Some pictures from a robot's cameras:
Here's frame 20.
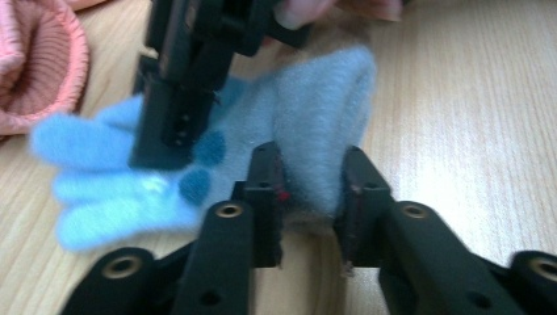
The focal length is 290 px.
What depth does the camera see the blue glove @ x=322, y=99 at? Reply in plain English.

9.1cm.

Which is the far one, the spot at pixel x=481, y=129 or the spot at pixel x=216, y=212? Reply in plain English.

The spot at pixel x=481, y=129, by depth.

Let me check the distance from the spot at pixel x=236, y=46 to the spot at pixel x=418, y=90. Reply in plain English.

The distance is about 9.5cm.

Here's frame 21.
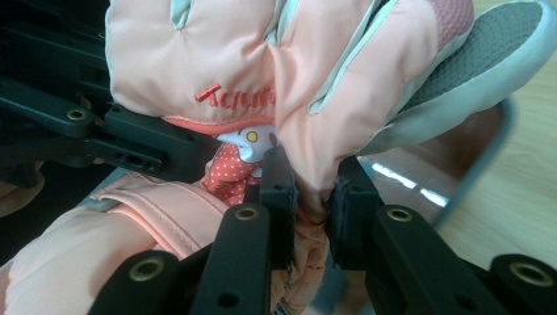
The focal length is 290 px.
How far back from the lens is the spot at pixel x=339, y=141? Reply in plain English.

It's about 8.0cm away.

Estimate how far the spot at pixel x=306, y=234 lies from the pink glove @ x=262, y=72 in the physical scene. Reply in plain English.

roughly 5.3cm

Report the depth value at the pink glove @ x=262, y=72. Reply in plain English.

Estimated at 8.6cm.

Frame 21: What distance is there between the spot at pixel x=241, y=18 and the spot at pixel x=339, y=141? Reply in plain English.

Around 4.3cm, point to point.

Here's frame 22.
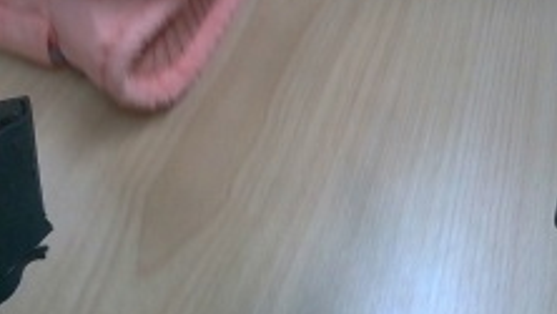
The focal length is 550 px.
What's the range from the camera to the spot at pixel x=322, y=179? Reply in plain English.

The depth is 17.8cm.

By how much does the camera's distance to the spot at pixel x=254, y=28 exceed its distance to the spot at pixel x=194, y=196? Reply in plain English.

That's about 4.0cm.

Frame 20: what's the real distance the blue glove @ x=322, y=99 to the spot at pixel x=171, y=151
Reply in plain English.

My estimate is 5.8cm.

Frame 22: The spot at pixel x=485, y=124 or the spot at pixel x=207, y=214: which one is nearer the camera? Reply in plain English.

The spot at pixel x=207, y=214 is in front.

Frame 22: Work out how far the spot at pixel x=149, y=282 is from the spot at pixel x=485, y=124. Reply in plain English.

Around 12.9cm.

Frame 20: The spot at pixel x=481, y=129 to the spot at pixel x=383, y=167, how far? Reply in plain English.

~4.6cm

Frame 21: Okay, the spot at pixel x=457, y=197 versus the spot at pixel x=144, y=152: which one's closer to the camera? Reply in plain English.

The spot at pixel x=144, y=152 is closer to the camera.

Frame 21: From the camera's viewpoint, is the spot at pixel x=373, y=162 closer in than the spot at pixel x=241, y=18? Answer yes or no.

No

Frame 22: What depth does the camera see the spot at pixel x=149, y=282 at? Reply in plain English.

I'd estimate 15.2cm.

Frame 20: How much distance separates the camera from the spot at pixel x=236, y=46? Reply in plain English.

Depth: 8.3cm.

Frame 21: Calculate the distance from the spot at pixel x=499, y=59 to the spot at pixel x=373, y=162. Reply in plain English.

I'd say 20.0cm.

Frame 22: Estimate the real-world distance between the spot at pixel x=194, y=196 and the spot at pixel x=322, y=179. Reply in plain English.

roughly 4.1cm

